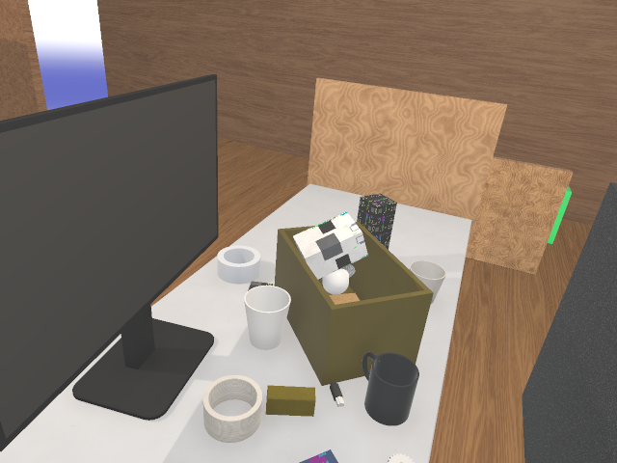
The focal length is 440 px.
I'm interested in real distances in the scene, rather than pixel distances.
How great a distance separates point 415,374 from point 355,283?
35.4cm

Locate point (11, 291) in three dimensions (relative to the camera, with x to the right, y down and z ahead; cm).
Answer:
(-31.7, 6.4, 46.6)

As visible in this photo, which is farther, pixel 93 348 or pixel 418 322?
pixel 418 322

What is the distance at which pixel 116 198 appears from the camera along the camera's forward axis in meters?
0.609

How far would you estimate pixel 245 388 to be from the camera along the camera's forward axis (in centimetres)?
72.9

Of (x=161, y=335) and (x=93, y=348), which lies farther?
(x=161, y=335)

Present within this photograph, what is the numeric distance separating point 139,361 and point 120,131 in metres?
0.409

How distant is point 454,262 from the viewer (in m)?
1.245

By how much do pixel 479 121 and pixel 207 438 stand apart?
1219 millimetres

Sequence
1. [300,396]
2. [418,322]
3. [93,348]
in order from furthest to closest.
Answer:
[418,322], [300,396], [93,348]

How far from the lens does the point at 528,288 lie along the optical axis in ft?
8.178

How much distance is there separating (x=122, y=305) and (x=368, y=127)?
1119 mm

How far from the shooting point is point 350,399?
0.766m

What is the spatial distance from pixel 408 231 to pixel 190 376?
0.860 m

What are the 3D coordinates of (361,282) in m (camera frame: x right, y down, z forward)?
(0.123, 0.119, 1.024)

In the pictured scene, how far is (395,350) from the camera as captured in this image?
81.9 cm

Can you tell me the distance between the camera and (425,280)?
1000 mm

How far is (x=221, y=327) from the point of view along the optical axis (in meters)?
0.910

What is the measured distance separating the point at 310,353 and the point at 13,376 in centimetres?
48.1

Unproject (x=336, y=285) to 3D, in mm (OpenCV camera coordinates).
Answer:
(59, 110, 902)

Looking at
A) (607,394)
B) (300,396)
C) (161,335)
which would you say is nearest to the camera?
(300,396)

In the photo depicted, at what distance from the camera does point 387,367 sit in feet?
2.508

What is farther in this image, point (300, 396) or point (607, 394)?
point (607, 394)
